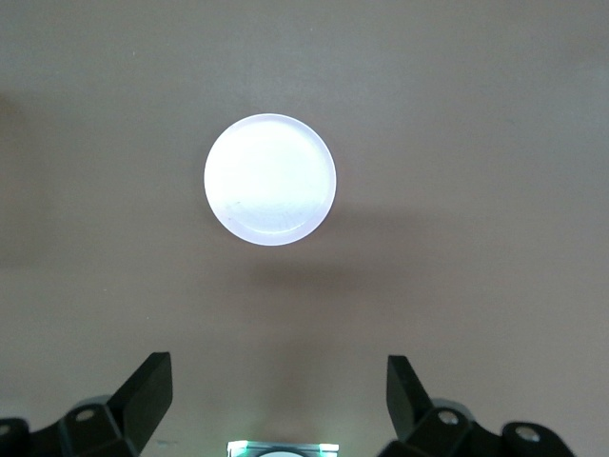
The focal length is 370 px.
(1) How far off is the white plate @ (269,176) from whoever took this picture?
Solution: It's 52.7 centimetres away.
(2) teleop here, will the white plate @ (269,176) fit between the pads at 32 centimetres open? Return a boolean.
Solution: true
